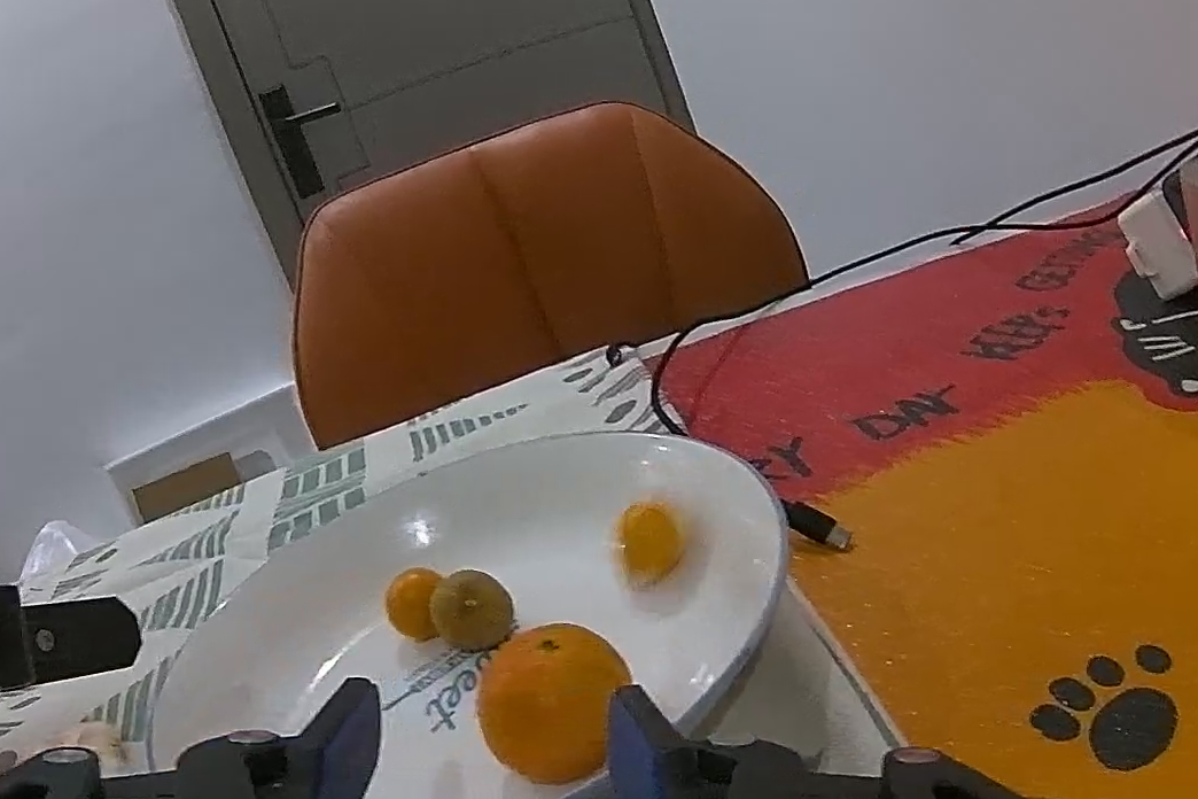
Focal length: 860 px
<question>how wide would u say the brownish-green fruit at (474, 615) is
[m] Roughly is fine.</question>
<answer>0.03 meters</answer>
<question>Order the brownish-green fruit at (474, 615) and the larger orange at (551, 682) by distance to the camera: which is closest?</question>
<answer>the larger orange</answer>
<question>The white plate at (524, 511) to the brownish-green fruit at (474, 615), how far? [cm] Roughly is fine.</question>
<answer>7 centimeters</answer>
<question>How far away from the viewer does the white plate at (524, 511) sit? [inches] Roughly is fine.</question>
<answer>13 inches</answer>
